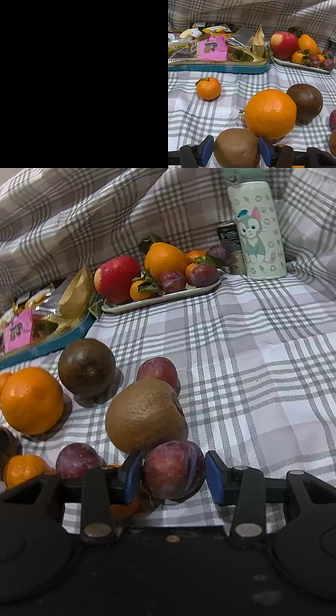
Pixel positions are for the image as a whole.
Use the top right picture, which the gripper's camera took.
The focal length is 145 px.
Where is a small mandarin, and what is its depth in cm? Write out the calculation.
Pixel: (209, 88)
Endpoints: (196, 92), (221, 86)
Size in the image = sqrt((221 - 196)^2 + (92 - 86)^2) = 26 px
Real size ≈ 4.4 cm
Distance from the camera = focal length * real size / size in the image = 145 * 4.4 / 26 = 24.5 cm
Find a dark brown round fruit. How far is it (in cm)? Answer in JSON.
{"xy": [306, 103], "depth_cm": 20.0}
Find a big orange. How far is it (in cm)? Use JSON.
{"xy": [270, 113], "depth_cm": 17.4}
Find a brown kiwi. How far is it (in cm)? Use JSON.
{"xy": [236, 150], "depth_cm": 13.8}
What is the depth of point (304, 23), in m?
0.359
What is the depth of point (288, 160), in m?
0.080
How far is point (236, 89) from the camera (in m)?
0.270
